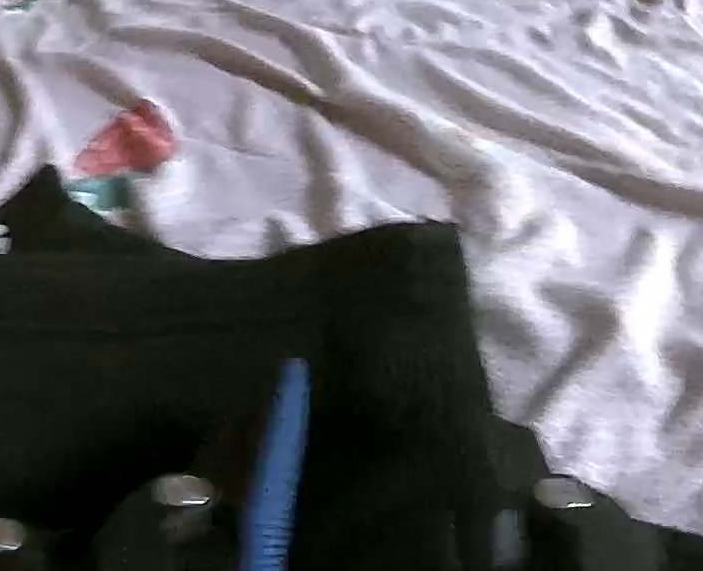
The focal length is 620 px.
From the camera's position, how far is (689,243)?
0.634 ft

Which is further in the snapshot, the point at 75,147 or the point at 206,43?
the point at 206,43

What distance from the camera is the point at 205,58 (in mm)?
296

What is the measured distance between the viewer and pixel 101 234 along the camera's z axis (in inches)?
7.66

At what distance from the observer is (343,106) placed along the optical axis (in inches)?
10.01

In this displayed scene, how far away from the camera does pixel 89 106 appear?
27.3 centimetres

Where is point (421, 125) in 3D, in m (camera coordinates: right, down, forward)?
(0.028, -0.063, 0.236)

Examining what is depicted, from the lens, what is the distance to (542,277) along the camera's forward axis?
0.188 meters

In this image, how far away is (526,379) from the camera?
16.7cm

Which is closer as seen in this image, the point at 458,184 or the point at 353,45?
the point at 458,184

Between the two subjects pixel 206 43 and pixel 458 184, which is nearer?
pixel 458 184

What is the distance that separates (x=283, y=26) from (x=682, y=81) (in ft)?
0.681

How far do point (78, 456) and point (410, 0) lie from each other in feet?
0.935

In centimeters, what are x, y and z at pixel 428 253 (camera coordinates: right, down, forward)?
(1.9, -0.8, 15.0)

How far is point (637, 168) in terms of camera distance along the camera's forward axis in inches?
8.65

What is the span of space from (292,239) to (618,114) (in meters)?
0.153

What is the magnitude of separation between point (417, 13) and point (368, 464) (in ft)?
0.851

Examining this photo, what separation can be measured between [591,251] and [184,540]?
0.164m

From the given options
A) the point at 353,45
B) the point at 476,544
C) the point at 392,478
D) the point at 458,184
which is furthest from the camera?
the point at 353,45

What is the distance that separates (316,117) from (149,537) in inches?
8.33

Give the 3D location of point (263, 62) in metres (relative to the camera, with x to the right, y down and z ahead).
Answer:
(-0.043, -0.106, 0.280)

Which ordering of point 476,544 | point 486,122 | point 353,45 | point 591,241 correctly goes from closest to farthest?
point 476,544 → point 591,241 → point 486,122 → point 353,45

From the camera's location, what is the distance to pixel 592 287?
18.2cm
